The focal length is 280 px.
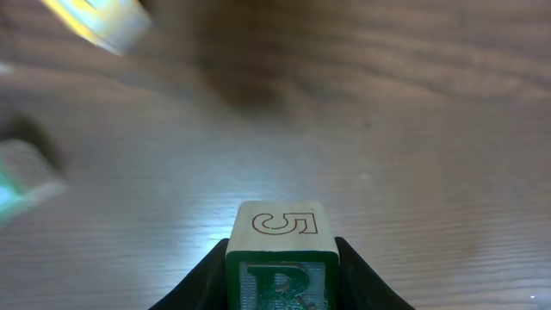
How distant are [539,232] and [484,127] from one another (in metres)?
0.110

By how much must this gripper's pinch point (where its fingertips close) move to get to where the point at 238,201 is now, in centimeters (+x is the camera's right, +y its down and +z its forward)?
(-2.4, -0.5, 8.4)

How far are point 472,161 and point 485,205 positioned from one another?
0.039 metres

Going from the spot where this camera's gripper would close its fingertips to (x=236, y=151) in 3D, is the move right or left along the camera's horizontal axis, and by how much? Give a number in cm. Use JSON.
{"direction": "left", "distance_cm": 2.4}

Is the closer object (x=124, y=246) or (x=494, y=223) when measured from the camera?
(x=124, y=246)

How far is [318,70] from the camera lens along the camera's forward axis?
0.563ft

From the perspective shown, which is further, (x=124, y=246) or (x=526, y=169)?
(x=526, y=169)

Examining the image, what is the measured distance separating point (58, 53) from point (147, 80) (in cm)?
4.6

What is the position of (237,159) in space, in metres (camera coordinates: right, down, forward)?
(-0.025, 0.003, 0.174)

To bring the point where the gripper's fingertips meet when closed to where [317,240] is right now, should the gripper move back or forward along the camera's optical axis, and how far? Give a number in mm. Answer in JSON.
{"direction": "back", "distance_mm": 19}

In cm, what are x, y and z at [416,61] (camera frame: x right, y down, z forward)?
(9.0, -6.1, 18.1)

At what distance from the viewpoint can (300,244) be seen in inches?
2.93

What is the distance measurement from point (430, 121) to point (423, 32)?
0.059 m

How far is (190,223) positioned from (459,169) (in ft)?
0.629

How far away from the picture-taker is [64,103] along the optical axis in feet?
0.499

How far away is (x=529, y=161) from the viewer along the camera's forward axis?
0.212 m

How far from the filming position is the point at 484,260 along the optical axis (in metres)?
0.222

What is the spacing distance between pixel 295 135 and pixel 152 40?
9.8 centimetres

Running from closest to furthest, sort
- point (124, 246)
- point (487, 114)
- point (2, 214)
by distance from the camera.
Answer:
point (2, 214) → point (124, 246) → point (487, 114)

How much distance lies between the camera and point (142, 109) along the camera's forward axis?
0.523ft

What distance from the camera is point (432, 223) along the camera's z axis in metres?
0.207

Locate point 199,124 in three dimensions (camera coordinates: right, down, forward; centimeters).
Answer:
(-4.6, -1.8, 16.6)

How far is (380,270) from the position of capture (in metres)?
0.208

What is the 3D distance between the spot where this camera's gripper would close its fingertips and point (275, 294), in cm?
2.1

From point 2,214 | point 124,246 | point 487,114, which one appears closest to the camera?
point 2,214

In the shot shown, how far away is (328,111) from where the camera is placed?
0.582 feet
